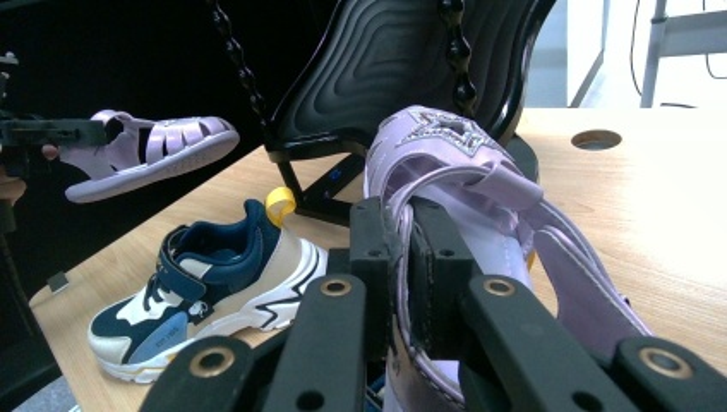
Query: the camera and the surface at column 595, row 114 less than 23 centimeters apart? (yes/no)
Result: no
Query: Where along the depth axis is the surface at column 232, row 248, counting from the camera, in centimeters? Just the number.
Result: 35
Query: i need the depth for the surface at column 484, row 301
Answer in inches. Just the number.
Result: 3
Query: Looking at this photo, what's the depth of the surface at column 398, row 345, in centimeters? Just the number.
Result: 9
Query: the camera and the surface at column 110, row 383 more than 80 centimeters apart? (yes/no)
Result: no
